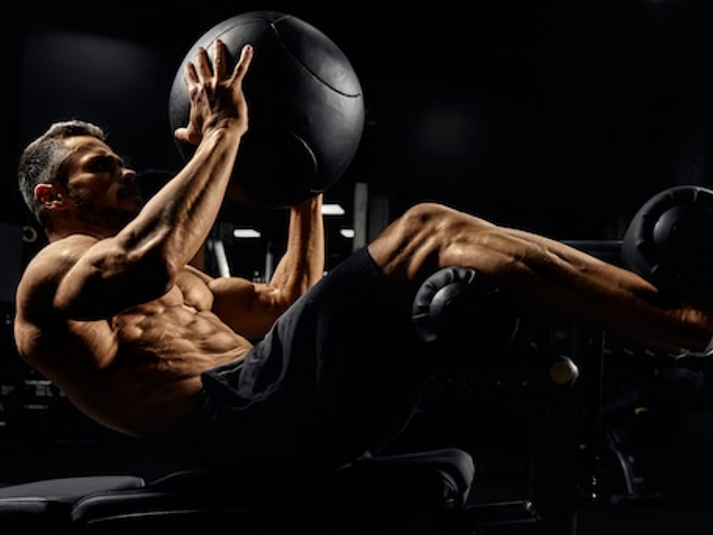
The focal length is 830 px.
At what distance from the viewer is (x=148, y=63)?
5.94 metres

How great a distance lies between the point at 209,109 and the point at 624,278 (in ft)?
2.65

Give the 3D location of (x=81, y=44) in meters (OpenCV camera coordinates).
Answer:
(-1.88, -1.53, 5.74)

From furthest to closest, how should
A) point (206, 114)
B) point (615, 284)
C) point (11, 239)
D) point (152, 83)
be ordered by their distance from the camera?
point (152, 83) > point (11, 239) > point (206, 114) > point (615, 284)

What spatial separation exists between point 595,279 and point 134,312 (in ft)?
3.01

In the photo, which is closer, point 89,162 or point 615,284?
point 615,284

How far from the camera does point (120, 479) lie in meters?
1.59

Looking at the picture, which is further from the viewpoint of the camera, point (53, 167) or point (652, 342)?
point (53, 167)

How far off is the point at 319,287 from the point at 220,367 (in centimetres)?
27

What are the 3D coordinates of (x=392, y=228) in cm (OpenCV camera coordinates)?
(6, -7, 142)

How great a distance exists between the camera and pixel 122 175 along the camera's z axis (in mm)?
1875

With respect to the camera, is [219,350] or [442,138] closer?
[219,350]

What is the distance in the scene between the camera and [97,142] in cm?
189

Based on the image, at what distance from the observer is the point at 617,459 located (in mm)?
3988

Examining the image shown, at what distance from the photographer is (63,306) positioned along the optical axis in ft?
4.70

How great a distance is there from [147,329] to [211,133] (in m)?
0.43

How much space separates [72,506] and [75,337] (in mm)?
352

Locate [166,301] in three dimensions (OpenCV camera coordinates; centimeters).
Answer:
(-40, 7, 178)

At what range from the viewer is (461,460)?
146 centimetres

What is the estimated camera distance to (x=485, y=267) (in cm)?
132

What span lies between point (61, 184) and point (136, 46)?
4.42 m

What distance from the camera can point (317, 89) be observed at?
1.67m

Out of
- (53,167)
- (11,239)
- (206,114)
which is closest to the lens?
(206,114)
